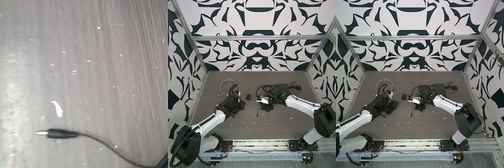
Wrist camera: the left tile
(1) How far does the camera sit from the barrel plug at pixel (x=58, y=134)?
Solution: about 0.188m
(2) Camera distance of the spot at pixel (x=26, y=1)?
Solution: about 0.226m
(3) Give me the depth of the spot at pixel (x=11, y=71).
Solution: about 0.211m
